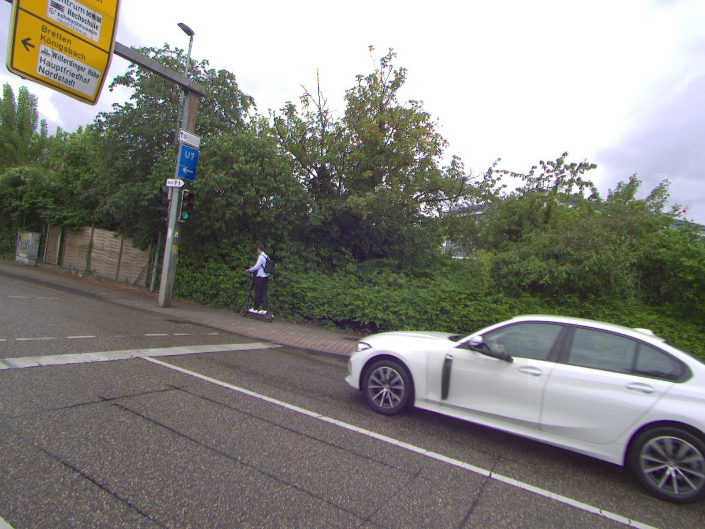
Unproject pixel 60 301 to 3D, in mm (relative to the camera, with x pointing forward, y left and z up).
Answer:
(11161, 7457, -916)

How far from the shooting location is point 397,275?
12763 mm

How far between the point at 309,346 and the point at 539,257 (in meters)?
7.50

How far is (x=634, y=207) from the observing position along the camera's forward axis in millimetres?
14567

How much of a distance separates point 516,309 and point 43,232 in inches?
779

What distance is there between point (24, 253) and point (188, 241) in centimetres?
1050

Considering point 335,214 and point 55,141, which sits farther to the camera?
point 55,141

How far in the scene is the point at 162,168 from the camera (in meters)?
13.7

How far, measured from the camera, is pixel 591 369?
4347 mm

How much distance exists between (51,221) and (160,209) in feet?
24.5

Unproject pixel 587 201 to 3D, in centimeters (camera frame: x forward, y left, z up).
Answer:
(1384, -748, 192)

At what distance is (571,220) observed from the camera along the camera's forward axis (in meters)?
13.6

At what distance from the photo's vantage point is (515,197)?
16.0 metres

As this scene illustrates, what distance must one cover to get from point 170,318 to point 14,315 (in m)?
3.33

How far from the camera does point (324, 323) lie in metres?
12.5

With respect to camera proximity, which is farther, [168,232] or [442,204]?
[442,204]

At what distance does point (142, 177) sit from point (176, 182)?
113 inches

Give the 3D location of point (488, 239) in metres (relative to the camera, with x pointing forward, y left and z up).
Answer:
(14.79, -4.63, 0.81)

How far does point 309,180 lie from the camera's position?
1697 cm

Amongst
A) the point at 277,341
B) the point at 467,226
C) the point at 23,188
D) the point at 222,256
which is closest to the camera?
the point at 277,341

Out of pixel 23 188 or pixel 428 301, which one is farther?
pixel 23 188

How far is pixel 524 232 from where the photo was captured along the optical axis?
1440 cm

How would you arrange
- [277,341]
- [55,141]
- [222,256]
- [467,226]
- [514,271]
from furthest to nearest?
[55,141] > [467,226] > [222,256] > [514,271] > [277,341]
